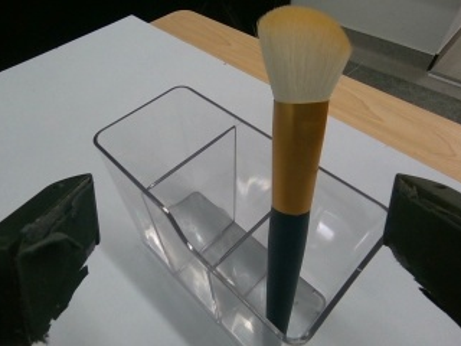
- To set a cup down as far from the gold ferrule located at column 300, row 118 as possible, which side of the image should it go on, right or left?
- Left
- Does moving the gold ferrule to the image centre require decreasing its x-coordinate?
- Yes
